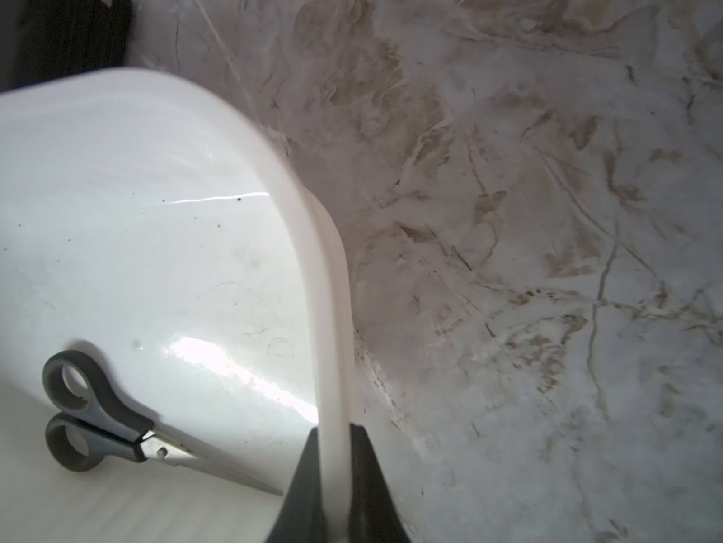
I want to know how far the point at [192, 368] is from the camera. 0.147 meters
So how far away from us is the point at [371, 52] in this picture? 0.199 meters
Say how far the point at [192, 368] is from the point at [371, 52]. 0.207 meters
Give me the direct distance from the point at [107, 387] to the point at [548, 38]. 0.302 meters
